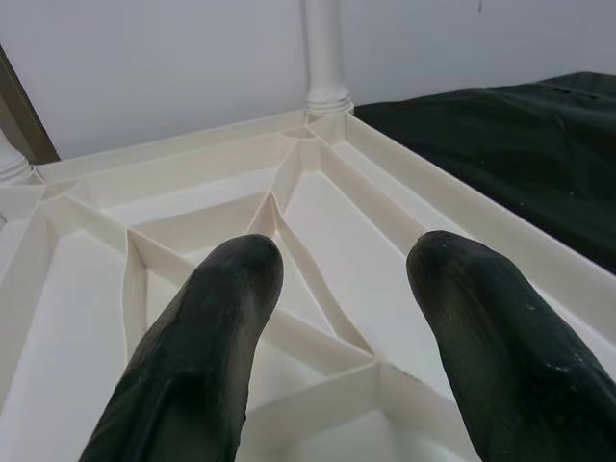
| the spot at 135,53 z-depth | 14.8 inches |
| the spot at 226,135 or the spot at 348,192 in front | The spot at 348,192 |
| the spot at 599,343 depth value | 7.0 inches |
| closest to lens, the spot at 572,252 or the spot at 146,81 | The spot at 572,252 |
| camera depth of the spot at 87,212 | 11.7 inches |
